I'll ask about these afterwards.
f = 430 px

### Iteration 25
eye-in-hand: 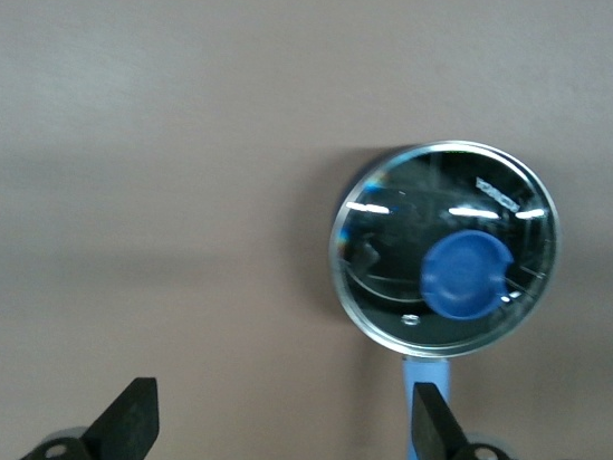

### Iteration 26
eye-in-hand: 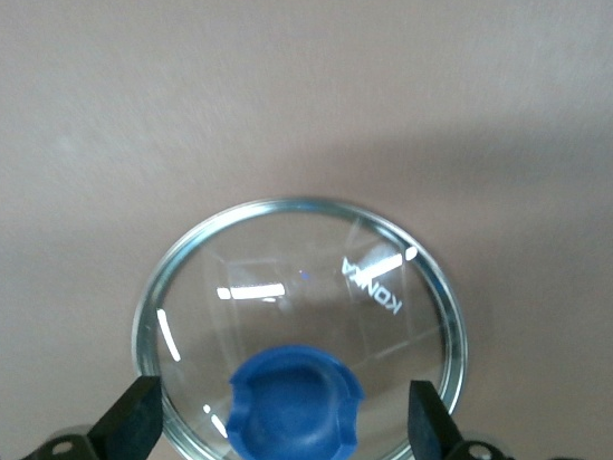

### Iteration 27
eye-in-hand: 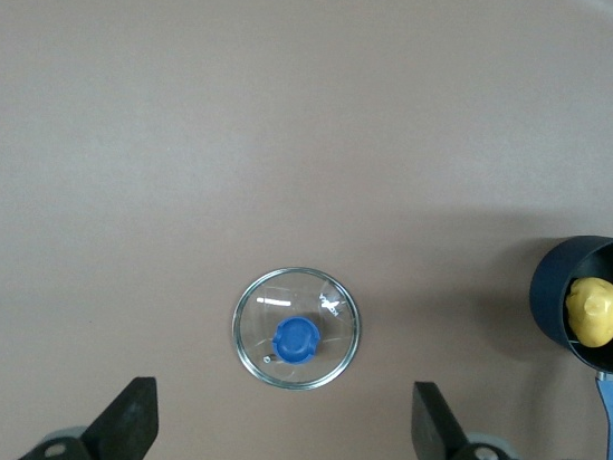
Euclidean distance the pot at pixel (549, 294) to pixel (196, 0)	58.2 cm
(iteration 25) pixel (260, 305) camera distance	42.5 cm
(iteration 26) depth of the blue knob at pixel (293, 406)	17.6 cm
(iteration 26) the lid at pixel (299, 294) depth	22.2 cm
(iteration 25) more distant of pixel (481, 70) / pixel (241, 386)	Pixel (241, 386)
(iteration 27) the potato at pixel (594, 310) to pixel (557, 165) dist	19.7 cm
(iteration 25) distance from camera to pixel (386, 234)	36.8 cm
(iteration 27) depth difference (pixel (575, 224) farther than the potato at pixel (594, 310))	7.6 cm
